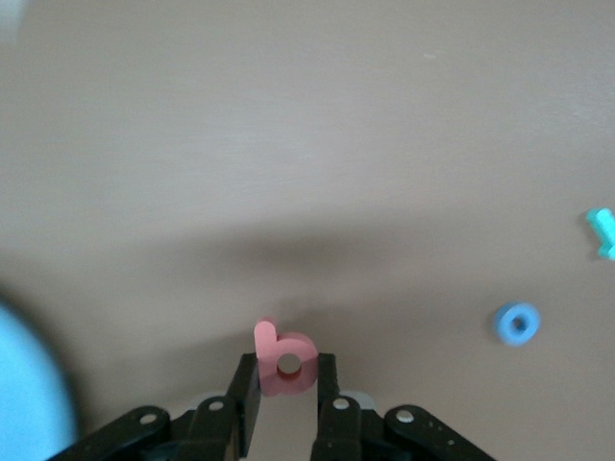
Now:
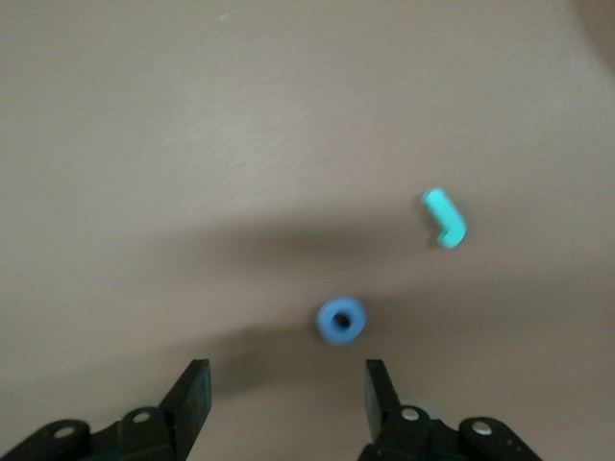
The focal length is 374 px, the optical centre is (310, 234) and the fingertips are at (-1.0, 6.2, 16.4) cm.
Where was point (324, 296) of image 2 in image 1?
[501, 302]
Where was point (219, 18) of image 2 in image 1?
[427, 56]
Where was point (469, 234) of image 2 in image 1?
out of view
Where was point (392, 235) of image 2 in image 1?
[560, 248]
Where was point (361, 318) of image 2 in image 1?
[535, 322]
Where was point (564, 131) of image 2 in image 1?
out of view
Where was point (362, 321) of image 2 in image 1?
[536, 325]
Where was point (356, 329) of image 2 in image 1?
[530, 333]
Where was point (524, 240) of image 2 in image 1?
out of view
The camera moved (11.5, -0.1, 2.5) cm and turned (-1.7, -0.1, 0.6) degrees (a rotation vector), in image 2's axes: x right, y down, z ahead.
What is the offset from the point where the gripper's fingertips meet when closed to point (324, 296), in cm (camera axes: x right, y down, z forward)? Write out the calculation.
Match in image 1: (501, 302)
Lens distortion: small
With the camera's turn undone = (501, 302) rotated by (1.7, 0.1, -0.6) degrees = (502, 289)
Parallax in x = 502 − 324 = 178 px
Pixels from centre = 502 − 310 = 192 px
Depth = (focal length × move right − pixels from centre × move ahead) / parallax = (374 × 11.5 − 192 × 2.5) / 178 = (4301 − 480) / 178 = 3821 / 178 = 21.5 cm
Right of the camera = (x − centre x) × depth / focal length = (324 − 310) × 21.5 / 374 = 0.8 cm
Down from the camera = (y − centre y) × depth / focal length = (296 − 234) × 21.5 / 374 = 3.6 cm
From the fingertips = (right, down, depth) − fingertips = (0.8, 3.6, 21.5) − (-1.0, 6.2, 16.4) = (1.8, -2.6, 5.1) cm
Between the fingers? no
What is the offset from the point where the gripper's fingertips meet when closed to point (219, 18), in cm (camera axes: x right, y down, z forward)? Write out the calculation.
Match in image 1: (427, 56)
Lens distortion: small
With the camera's turn undone = (427, 56) rotated by (1.7, 0.1, -0.6) degrees = (427, 41)
Parallax in x = 427 − 219 = 208 px
Pixels from centre = 427 − 310 = 117 px
Depth = (focal length × move right − pixels from centre × move ahead) / parallax = (374 × 11.5 − 117 × 2.5) / 208 = (4301 − 292.5) / 208 = 4008.5 / 208 = 19.3 cm
Right of the camera ≈ -4.7 cm
Down from the camera ≈ -11.3 cm
From the fingertips = (right, down, depth) − fingertips = (-4.7, -11.3, 19.3) − (-1.0, 6.2, 16.4) = (-3.7, -17.5, 2.9) cm
Between the fingers? no
